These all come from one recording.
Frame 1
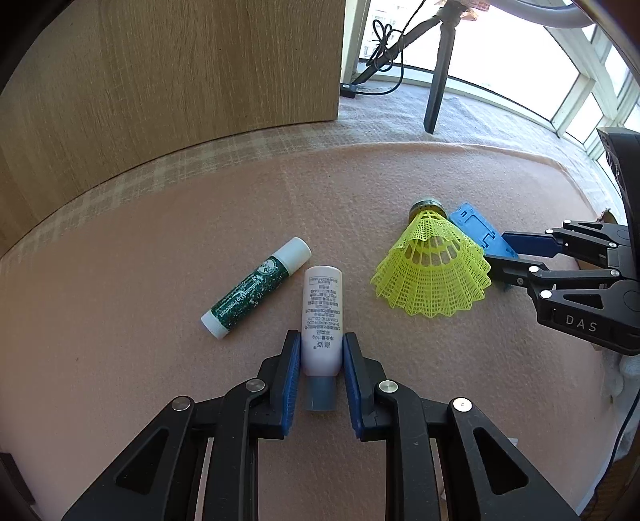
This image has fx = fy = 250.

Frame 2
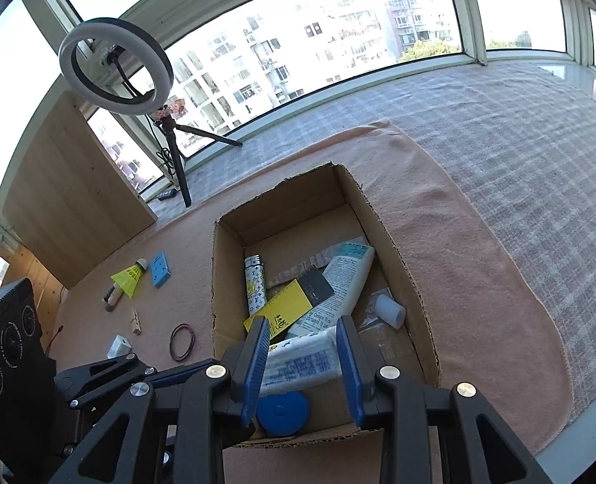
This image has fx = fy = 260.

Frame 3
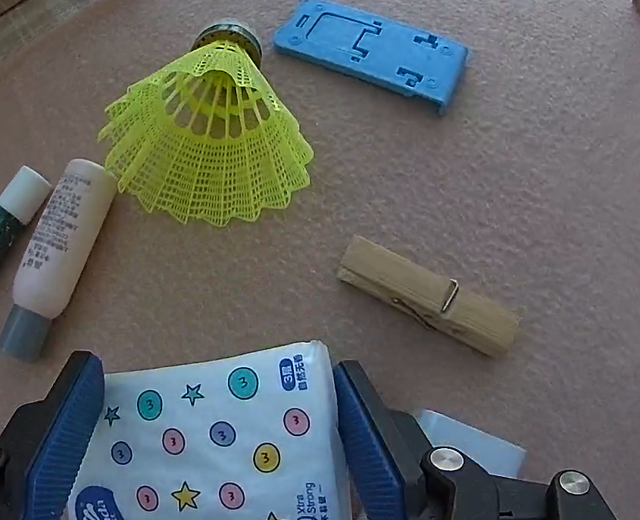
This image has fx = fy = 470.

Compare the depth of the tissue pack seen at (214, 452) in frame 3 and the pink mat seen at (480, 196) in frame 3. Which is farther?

the pink mat

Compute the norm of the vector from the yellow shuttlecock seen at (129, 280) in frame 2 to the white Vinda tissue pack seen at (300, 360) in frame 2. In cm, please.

41.8 centimetres

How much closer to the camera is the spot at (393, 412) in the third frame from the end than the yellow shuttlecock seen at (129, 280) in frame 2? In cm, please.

33.5 centimetres

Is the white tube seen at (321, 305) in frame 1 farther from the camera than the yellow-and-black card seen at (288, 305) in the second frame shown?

no

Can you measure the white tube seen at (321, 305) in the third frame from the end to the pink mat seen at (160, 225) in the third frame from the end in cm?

13.3 centimetres

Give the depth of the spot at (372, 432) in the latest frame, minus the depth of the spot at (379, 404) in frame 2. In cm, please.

2.6 centimetres

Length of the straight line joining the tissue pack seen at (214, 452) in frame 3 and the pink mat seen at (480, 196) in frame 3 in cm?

12.2 centimetres

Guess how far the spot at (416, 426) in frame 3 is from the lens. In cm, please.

9.5 centimetres

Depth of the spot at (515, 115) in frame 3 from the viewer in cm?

17.4 centimetres

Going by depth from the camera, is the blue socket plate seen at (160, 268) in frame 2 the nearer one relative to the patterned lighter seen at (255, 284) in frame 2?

no

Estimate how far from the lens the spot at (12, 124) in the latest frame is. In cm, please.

17.0 centimetres

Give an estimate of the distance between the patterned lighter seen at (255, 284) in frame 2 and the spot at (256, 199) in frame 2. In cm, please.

10.1 centimetres

